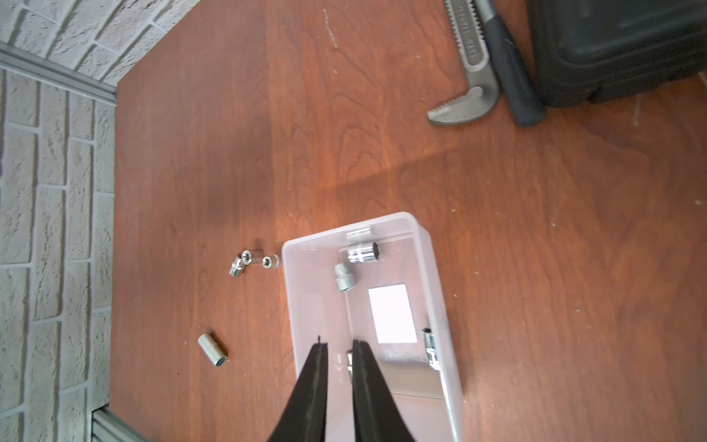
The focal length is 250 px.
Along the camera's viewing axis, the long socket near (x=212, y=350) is 34.1 centimetres out.
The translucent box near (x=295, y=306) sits 19.5 centimetres from the camera.
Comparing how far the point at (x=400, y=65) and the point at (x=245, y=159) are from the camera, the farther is the point at (x=245, y=159).
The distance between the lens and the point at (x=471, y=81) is 19.1 centimetres.
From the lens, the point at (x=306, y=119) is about 28.6 centimetres away.
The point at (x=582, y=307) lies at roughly 16.1 centimetres from the camera.
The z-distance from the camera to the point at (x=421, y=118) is 21.9 centimetres.
